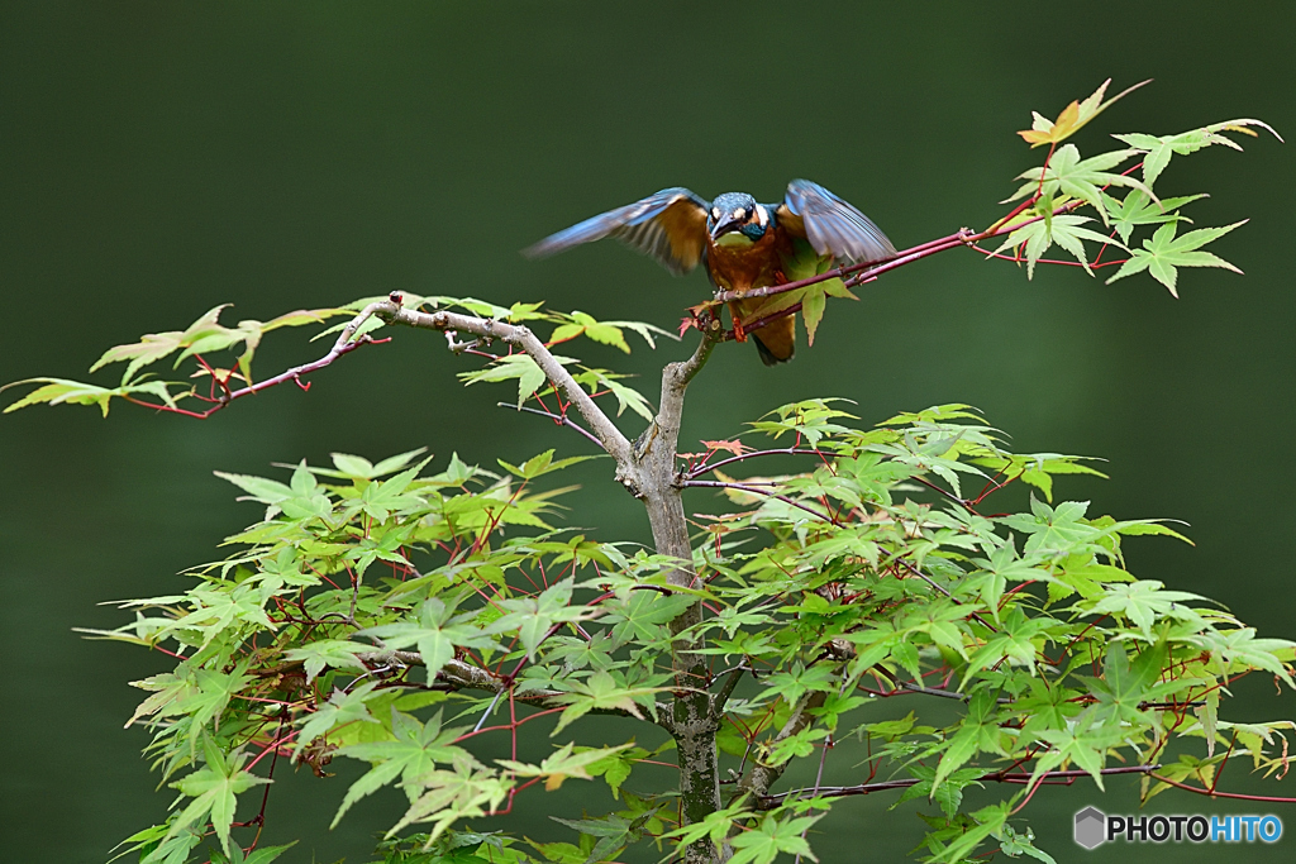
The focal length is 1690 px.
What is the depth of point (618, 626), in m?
0.937
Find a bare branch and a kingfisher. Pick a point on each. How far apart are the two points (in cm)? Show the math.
Bare branch: at (535, 356), depth ≈ 100.4 cm
Kingfisher: at (738, 246), depth ≈ 103.5 cm
Offset across the image ≈ 14.0 cm
Depth offset = 103.5 − 100.4 = 3.1 cm
Distance = √(offset across the image² + depth offset²) = √(14.0² + 3.1²) = 14.3 cm
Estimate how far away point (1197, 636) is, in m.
0.878
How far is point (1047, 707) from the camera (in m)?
0.879
